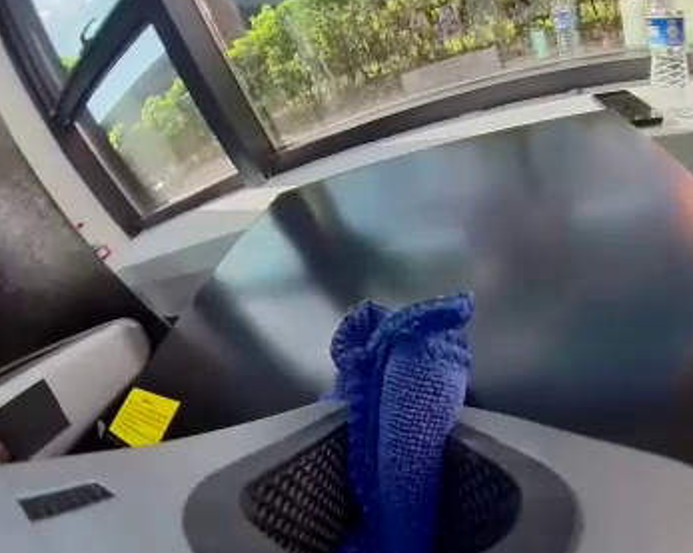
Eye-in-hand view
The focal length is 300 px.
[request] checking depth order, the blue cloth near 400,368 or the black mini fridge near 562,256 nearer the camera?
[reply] Should be the blue cloth.
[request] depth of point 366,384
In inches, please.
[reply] The camera is 3.3 inches from point 366,384.
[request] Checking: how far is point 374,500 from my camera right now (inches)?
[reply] It's about 3.1 inches away.
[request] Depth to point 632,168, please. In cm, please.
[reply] 14.9 centimetres from the camera.
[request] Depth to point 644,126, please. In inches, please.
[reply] 11.9 inches or so.
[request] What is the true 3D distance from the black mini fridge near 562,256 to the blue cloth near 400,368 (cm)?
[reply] Roughly 12.3 centimetres.
